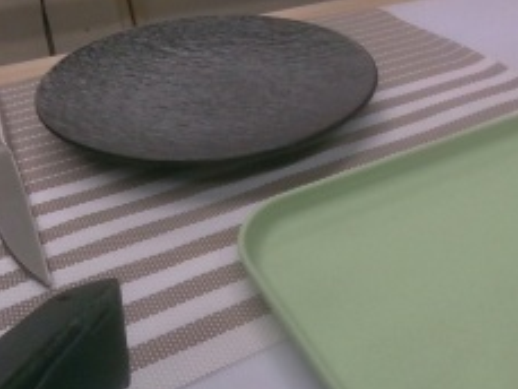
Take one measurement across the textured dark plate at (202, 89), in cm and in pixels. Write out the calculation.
Real size ≈ 20.3 cm
Edge pixels: (36, 102), (377, 75)
Size in pixels = √((377 - 36)² + (102 - 75)²) = 342 px
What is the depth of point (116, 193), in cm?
25.8
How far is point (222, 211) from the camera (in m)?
0.246
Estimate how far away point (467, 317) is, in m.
0.194
